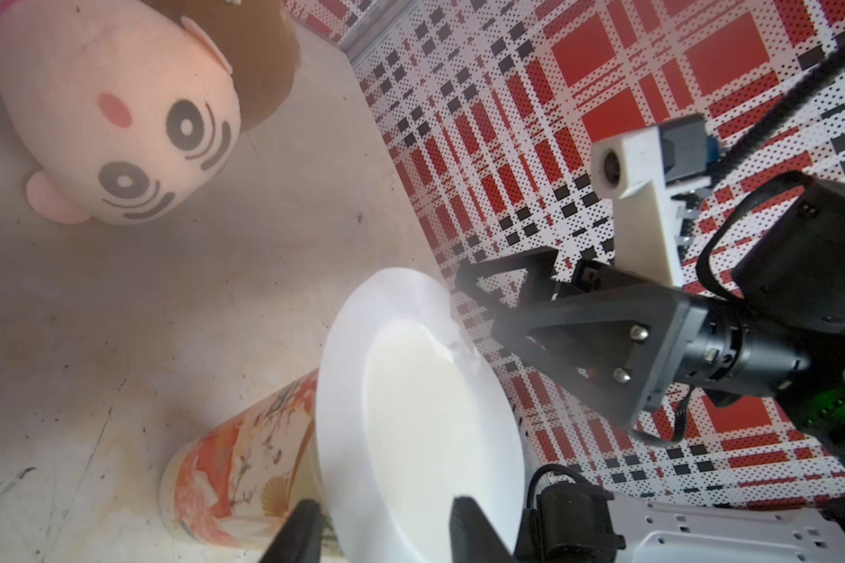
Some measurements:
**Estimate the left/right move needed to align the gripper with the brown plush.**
Left: 10.2 cm.

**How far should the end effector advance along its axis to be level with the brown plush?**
Roughly 26.8 cm.

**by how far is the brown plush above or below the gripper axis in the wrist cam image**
Up: 14.6 cm.

